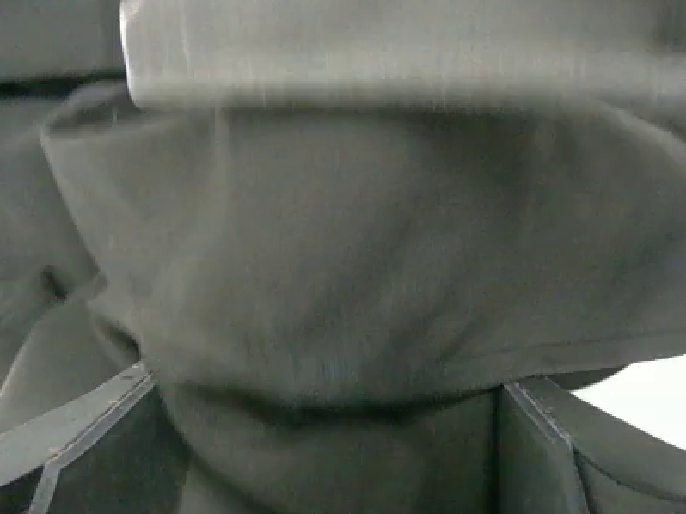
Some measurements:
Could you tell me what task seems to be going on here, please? Handling a piece of fabric, possibly folding it.
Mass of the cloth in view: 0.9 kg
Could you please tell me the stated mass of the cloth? 0.9 kg
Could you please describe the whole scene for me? Dark grey-green fabric fills most of the view, hanging in soft folds with a lighter, blurry band across the top. Two dark gripper fingers reach in from the lower left and lower right corners. A bright white patch shows at the right edge near the bottom.
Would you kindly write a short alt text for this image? Close-up from a gripper camera of draped, drab-coloured cloth.
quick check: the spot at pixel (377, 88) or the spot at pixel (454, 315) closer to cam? the spot at pixel (377, 88)
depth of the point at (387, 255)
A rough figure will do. 11 centimeters
